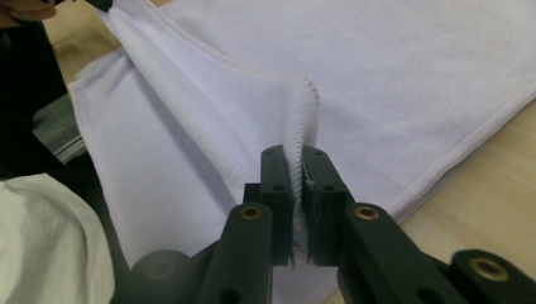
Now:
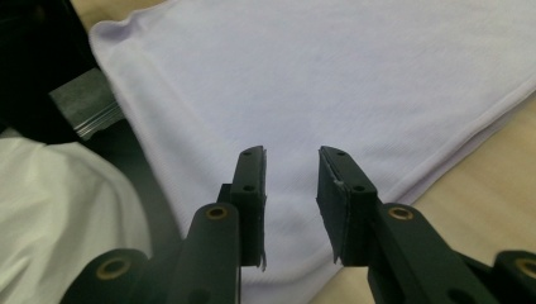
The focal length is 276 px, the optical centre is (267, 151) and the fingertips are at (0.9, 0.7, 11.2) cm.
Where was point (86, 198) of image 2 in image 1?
[46, 244]
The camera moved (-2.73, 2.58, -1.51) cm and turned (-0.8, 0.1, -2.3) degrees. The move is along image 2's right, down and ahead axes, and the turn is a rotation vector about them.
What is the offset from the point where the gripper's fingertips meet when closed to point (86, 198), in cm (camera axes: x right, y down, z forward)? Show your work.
In image 1: (46, 244)
Lens distortion: small
Corrected for the turn = (46, 244) rotated by (0.8, -0.1, 2.3) degrees = (43, 231)
Disparity in x = 43 − 86 = -43 px
Pixels from centre = 43 − 267 = -224 px
Depth = (focal length × move right − pixels from centre × move ahead) ÷ disparity = (276 × (-2.73) − (-224) × (-1.51)) ÷ (-43) = (-753.48 − 338.24) ÷ (-43) = -1091.72 ÷ (-43) = 25.4 cm
Right of the camera ≈ -16.9 cm
Down from the camera ≈ 4.3 cm
From the fingertips = (right, down, depth) − fingertips = (-16.9, 4.3, 25.4) − (0.9, 0.7, 11.2) = (-17.8, 3.6, 14.2) cm
Is that point where the fingertips would close? no
